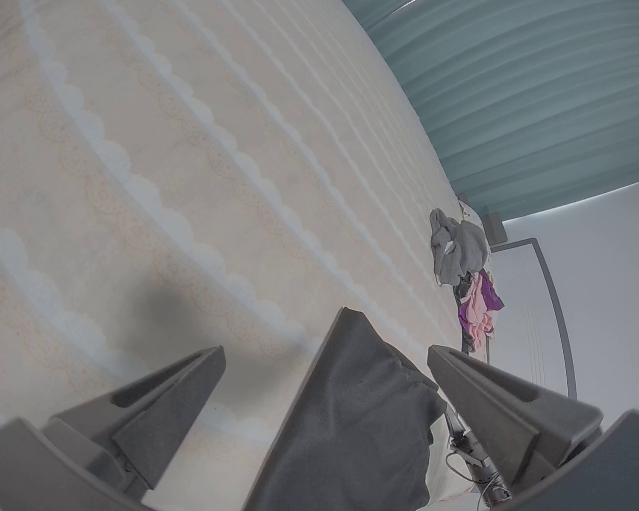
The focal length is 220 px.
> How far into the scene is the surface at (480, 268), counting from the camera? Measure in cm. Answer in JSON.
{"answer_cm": 53.2}
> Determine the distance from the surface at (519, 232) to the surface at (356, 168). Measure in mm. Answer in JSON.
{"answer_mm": 1721}
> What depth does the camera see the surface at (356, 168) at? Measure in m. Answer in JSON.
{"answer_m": 0.293}
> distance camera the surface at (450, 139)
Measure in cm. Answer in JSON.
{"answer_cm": 124.1}
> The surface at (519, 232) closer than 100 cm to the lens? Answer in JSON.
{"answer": false}
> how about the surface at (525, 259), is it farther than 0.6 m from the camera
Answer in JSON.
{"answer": true}
